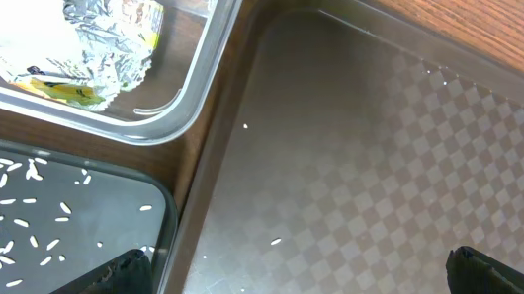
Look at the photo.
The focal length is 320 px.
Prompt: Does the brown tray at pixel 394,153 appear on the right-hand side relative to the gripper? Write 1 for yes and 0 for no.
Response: 1

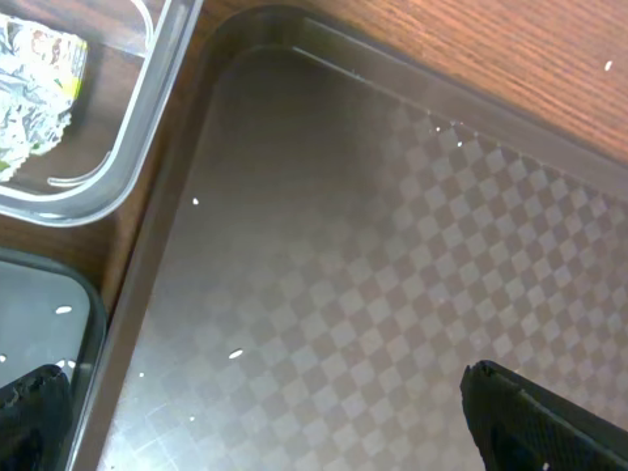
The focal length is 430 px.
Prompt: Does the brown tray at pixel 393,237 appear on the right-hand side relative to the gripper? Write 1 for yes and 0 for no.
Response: 1

